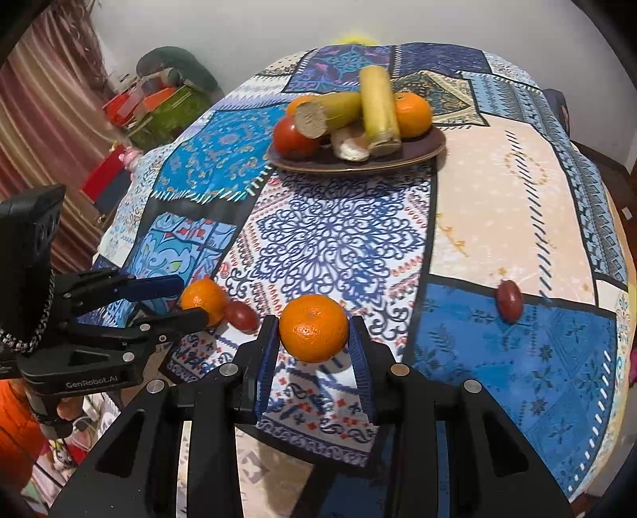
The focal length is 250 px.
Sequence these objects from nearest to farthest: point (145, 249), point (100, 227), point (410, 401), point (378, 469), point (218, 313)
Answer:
1. point (410, 401)
2. point (378, 469)
3. point (218, 313)
4. point (145, 249)
5. point (100, 227)

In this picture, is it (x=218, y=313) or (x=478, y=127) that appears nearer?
(x=218, y=313)

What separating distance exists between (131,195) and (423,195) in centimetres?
43.8

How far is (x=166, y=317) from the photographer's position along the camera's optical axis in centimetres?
13.4

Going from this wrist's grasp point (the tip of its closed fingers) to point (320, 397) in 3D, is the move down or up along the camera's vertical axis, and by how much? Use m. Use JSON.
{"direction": "down", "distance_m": 0.042}

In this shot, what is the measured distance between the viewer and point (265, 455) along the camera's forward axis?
0.368ft

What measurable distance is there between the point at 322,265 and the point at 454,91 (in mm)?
375

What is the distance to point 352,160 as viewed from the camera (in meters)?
0.207

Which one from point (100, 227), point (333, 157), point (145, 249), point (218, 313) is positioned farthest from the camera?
point (100, 227)

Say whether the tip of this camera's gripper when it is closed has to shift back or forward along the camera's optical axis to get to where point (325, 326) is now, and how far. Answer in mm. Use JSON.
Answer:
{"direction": "back", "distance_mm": 25}

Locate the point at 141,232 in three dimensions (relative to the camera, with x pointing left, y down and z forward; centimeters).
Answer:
(26.1, -4.8, 31.2)

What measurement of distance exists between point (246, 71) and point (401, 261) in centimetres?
154.1

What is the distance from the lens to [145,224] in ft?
1.023

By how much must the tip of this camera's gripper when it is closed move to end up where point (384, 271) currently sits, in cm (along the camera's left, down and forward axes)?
(-4.9, -3.1, 3.3)

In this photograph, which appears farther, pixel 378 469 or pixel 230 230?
pixel 230 230

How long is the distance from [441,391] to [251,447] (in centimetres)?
11.7

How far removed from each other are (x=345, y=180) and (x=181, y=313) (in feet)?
0.575

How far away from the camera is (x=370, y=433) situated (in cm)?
11.3

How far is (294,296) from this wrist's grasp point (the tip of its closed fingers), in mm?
46

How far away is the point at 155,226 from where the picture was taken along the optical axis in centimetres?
27.1

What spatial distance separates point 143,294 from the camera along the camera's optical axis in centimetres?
16.4

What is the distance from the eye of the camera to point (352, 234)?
7.27 inches

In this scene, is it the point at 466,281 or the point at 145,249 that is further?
the point at 145,249

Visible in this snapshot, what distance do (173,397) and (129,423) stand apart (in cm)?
2.0

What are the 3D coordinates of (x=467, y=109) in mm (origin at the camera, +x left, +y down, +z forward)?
(-232, -231, 257)

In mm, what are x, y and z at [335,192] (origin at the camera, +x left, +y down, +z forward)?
(-22, -64, 213)

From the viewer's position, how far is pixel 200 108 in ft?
4.065
